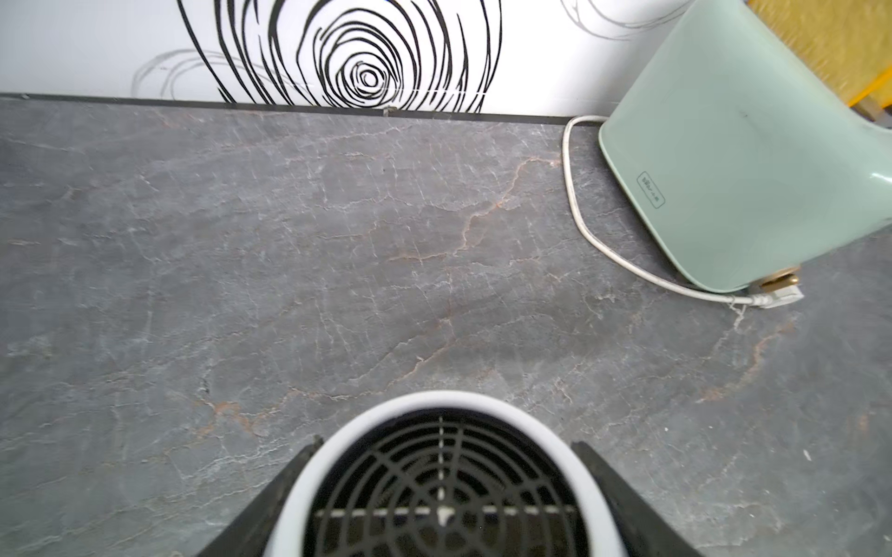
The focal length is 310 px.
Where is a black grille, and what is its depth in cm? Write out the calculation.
Location: (444, 484)
Opposite edges: (323, 483), (565, 483)
Size in the image = 565 − 323 = 242 px
True size ≈ 5.4 cm
Depth = focal length × true size / size in the image = 310 × 5.4 / 242 = 6.9 cm
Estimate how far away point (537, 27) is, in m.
0.341
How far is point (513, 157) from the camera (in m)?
0.371
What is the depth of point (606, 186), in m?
0.377
